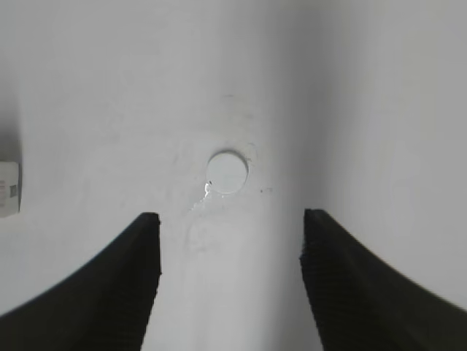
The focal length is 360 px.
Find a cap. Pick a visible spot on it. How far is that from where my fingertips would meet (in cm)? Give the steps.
Where the fingertips would meet: pixel (231, 237), depth ≈ 12.1 cm
Cap: pixel (228, 172), depth ≈ 32.8 cm
Forward = object depth - fingertip depth = 32.8 - 12.1 = 20.7 cm
Right of the fingertips ≈ -0.5 cm
Down from the fingertips ≈ -1.6 cm
Straight-line distance = √(forward² + right² + down²) = √(20.7² + (-0.5)² + (-1.6)²) = 20.8 cm
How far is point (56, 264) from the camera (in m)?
0.36
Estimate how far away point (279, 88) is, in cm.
32.0
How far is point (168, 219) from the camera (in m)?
0.34
